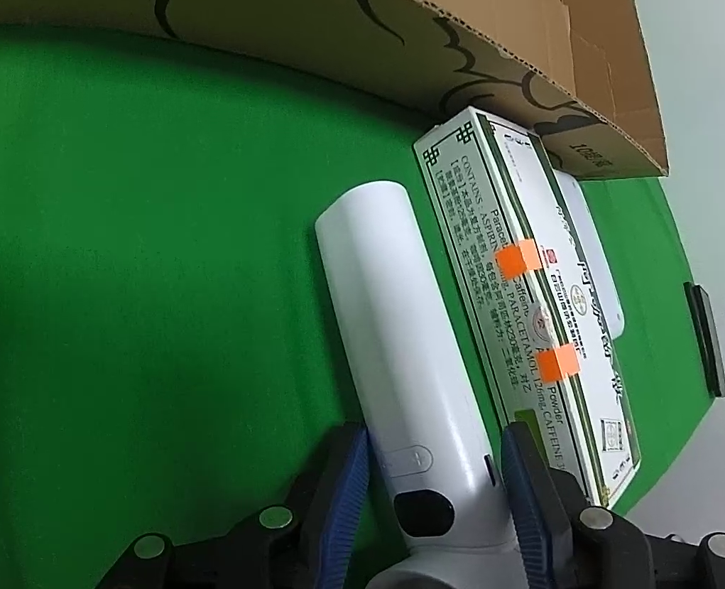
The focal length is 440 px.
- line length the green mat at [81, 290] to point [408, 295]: 3.6 inches
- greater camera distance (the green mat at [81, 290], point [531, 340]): Point [531, 340]
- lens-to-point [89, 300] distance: 4.0 inches
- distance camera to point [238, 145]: 5.7 inches
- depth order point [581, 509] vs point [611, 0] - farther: Point [611, 0]
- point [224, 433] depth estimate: 4.5 inches
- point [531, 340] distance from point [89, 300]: 6.5 inches
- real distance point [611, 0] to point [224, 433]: 17.4 inches
